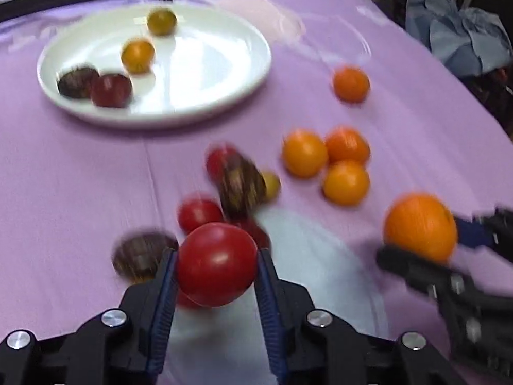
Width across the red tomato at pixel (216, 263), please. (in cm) Approx. 2.8cm.
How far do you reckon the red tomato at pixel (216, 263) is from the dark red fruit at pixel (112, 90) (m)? Approx. 0.208m.
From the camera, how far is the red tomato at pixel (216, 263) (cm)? Approx. 10.4cm.
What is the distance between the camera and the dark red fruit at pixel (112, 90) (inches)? Approx. 10.2in.
